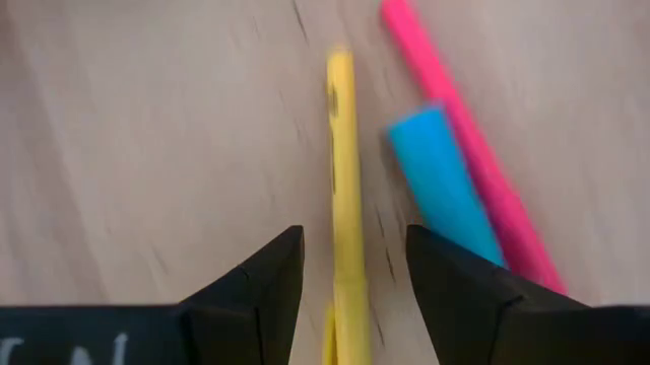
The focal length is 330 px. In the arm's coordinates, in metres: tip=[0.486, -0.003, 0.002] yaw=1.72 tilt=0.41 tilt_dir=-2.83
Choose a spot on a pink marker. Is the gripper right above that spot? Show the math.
Pink marker: at (477, 166)
Where the gripper would land: (358, 242)
Offset right in the image ≈ 0.038 m
Offset up in the image ≈ 0.026 m
Image right, in the arm's axes = (cos(yaw), sin(yaw)) = (cos(1.72), sin(1.72)) = (-0.149, 0.989)
Image up, in the arm's axes = (-sin(yaw), cos(yaw)) = (-0.989, -0.149)
Move = offset right * image right + offset up * image up = 0.038 * (-0.149, 0.989) + 0.026 * (-0.989, -0.149) = (-0.031, 0.034) m
Target = tip + move = (0.486, -0.003) + (-0.031, 0.034) = (0.455, 0.031) m
Length of the move = sqrt((-0.031)^2 + 0.034^2) = 0.046 m
Lined up (within 0.02 m)? 0.046 >= 0.02, so no
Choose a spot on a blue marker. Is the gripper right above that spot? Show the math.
Blue marker: at (441, 173)
Where the gripper would land: (358, 242)
Offset right in the image ≈ 0.024 m
Offset up in the image ≈ 0.022 m
Image right, in the arm's axes = (cos(yaw), sin(yaw)) = (cos(1.72), sin(1.72)) = (-0.149, 0.989)
Image up, in the arm's axes = (-sin(yaw), cos(yaw)) = (-0.989, -0.149)
Move = offset right * image right + offset up * image up = 0.024 * (-0.149, 0.989) + 0.022 * (-0.989, -0.149) = (-0.025, 0.020) m
Target = tip + move = (0.486, -0.003) + (-0.025, 0.020) = (0.461, 0.017) m
Length of the move = sqrt((-0.025)^2 + 0.020^2) = 0.032 m
Lined up (within 0.02 m)? 0.032 >= 0.02, so no
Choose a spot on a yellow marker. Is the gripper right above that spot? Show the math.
Yellow marker: at (341, 212)
Where the gripper would land: (358, 242)
Offset right in the image ≈ -0.005 m
Offset up in the image ≈ 0.011 m
Image right, in the arm's axes = (cos(yaw), sin(yaw)) = (cos(1.72), sin(1.72)) = (-0.149, 0.989)
Image up, in the arm's axes = (-sin(yaw), cos(yaw)) = (-0.989, -0.149)
Move = offset right * image right + offset up * image up = -0.005 * (-0.149, 0.989) + 0.011 * (-0.989, -0.149) = (-0.010, -0.007) m
Target = tip + move = (0.486, -0.003) + (-0.010, -0.007) = (0.476, -0.010) m
Length of the move = sqrt((-0.010)^2 + (-0.007)^2) = 0.012 m
Lined up (within 0.02 m)? 0.012 < 0.02, so yes
